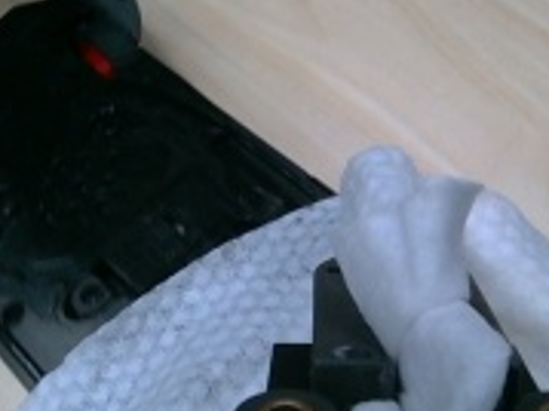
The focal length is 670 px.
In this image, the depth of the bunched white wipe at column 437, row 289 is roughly 8cm.
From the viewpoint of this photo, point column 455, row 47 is 20cm away.
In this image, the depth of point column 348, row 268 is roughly 9cm.
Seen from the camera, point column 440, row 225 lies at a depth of 8cm.
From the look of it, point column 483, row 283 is 9cm from the camera.
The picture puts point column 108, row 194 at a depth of 14cm.
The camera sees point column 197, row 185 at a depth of 14cm.
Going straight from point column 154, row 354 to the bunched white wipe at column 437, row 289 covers 5cm.
